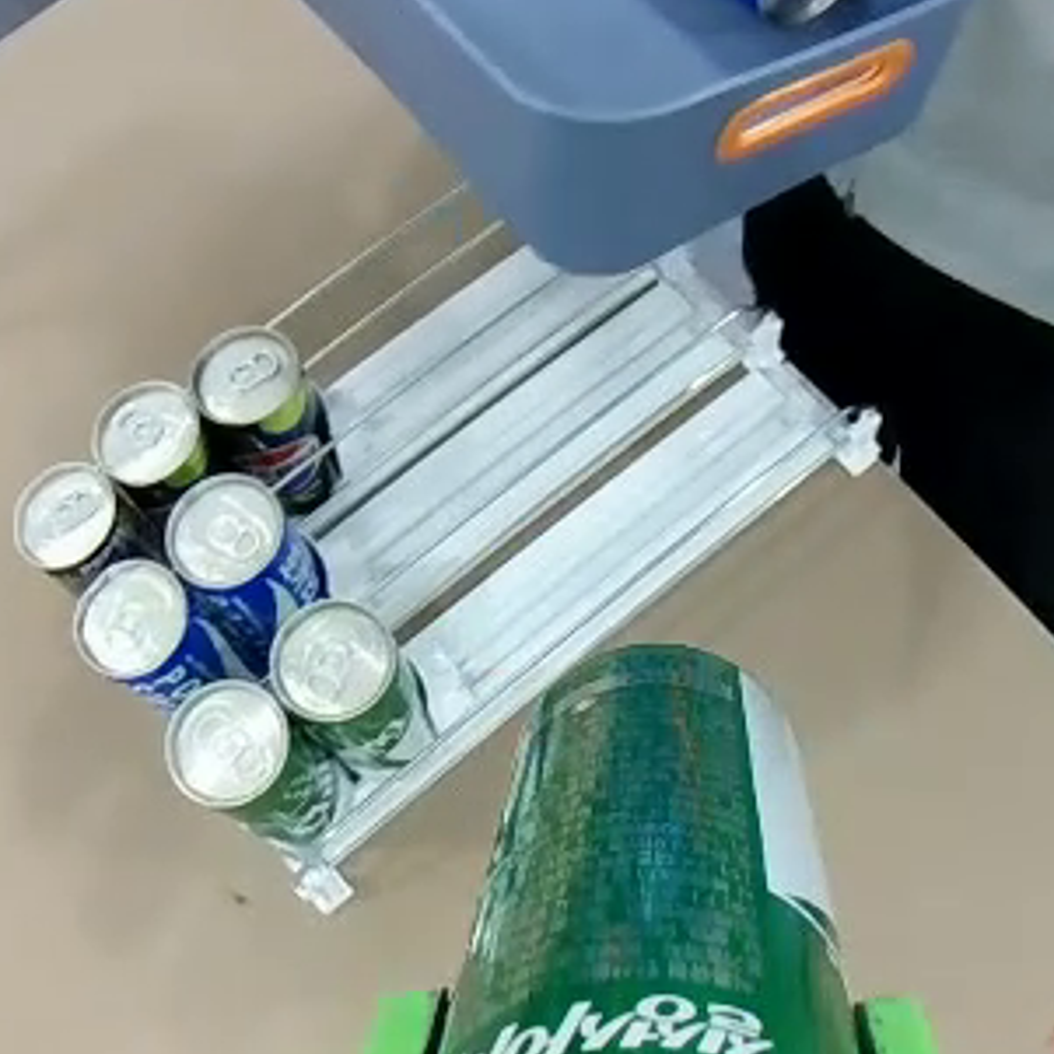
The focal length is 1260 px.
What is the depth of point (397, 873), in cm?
61.8
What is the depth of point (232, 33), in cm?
74.8
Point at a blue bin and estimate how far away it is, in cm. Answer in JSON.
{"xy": [625, 138], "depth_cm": 35.8}
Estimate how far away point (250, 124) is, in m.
0.728
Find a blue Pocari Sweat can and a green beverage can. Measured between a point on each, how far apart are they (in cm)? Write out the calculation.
Blue Pocari Sweat can: at (253, 569), depth ≈ 50.7 cm
Green beverage can: at (236, 754), depth ≈ 48.9 cm
Difference in the image plane ≈ 7.6 cm
Depth difference = 50.7 - 48.9 = 1.8 cm
Straight-line distance = √(difference in the image plane² + depth difference²) = √(7.6² + 1.8²) = 7.8 cm
